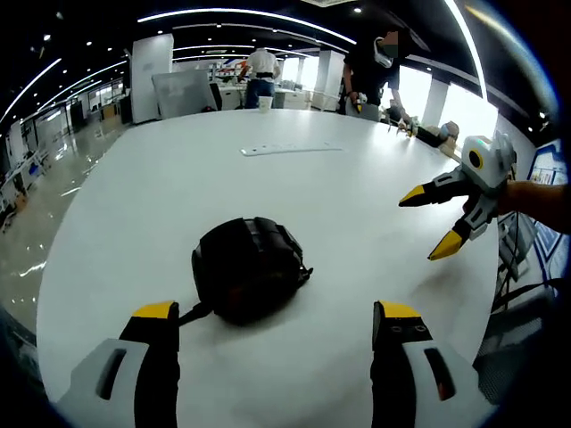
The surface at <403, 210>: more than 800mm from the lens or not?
Nope

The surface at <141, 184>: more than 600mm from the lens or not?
Nope

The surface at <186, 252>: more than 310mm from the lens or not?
Nope

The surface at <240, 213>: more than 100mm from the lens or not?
Yep

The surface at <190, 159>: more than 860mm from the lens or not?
Nope

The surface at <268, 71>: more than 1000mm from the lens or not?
Yep

